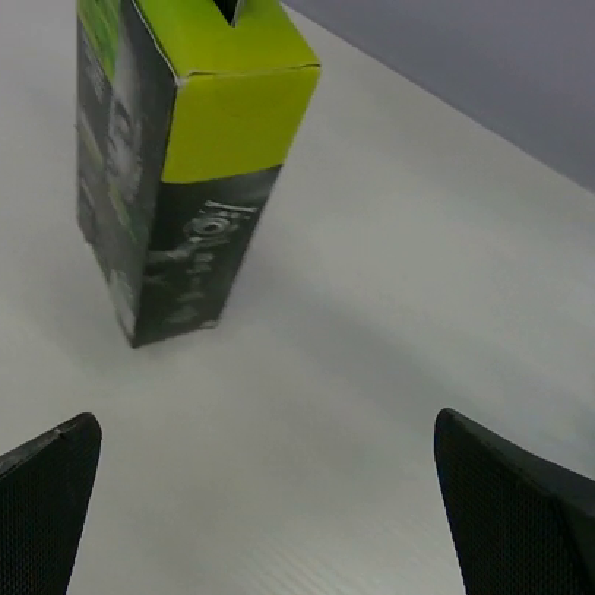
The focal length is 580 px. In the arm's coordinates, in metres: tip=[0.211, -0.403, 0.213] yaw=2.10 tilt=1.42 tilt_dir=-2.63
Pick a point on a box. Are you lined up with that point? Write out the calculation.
Box: at (192, 101)
Going straight down, the gripper lands at: (218, 568)
Error right in the image ≈ -0.026 m
Error up in the image ≈ 0.128 m
Image right, in the arm's axes = (cos(yaw), sin(yaw)) = (cos(2.10), sin(2.10)) = (-0.505, 0.863)
Image up, in the arm's axes = (-sin(yaw), cos(yaw)) = (-0.863, -0.505)
Move = error right × image right + error up × image up = -0.026 × (-0.505, 0.863) + 0.128 × (-0.863, -0.505) = (-0.097, -0.087) m
Target = tip + move = (0.211, -0.403) + (-0.097, -0.087) = (0.114, -0.490) m
Length of the move = √((-0.097)² + (-0.087)²) = 0.130 m
Lined up (within 0.02 m)? 0.130 ≥ 0.02, so no
